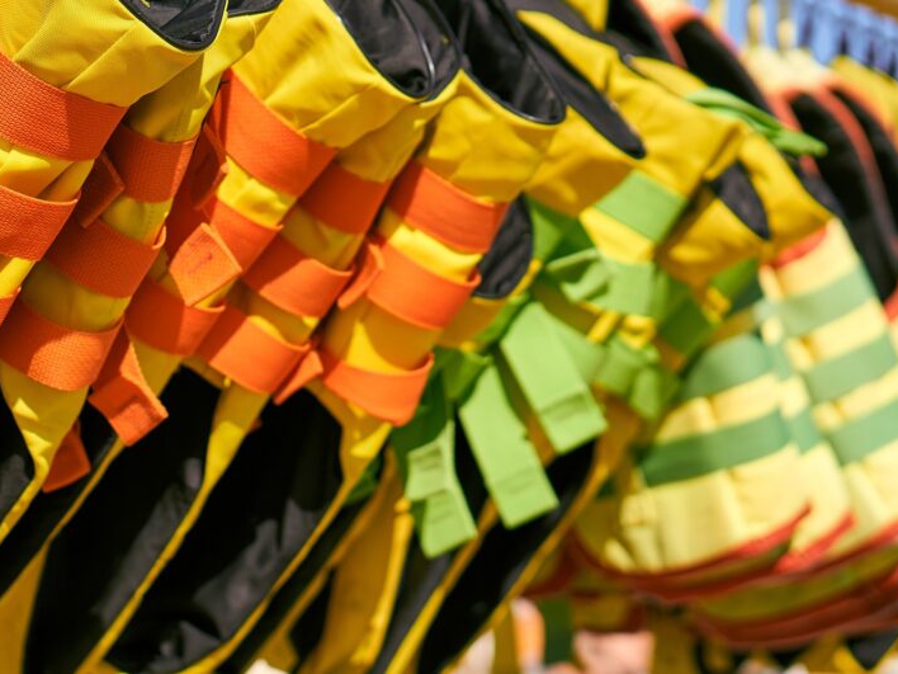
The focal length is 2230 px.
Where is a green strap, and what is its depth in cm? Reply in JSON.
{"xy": [505, 452], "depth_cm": 185.0}
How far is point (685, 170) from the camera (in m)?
1.852
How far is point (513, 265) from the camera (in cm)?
175.9
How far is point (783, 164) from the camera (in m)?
1.989
